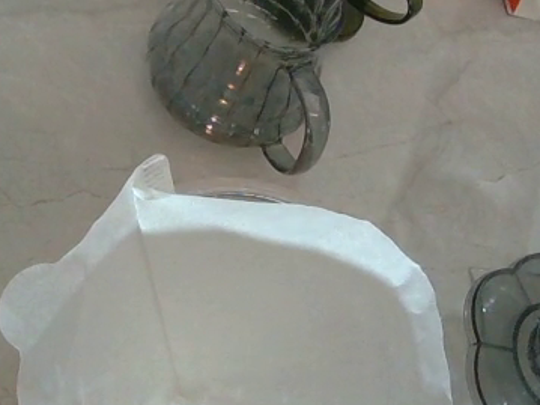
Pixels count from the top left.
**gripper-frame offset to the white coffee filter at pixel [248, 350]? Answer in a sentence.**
Move 0.007 m to the left, 0.068 m down and 0.077 m forward.

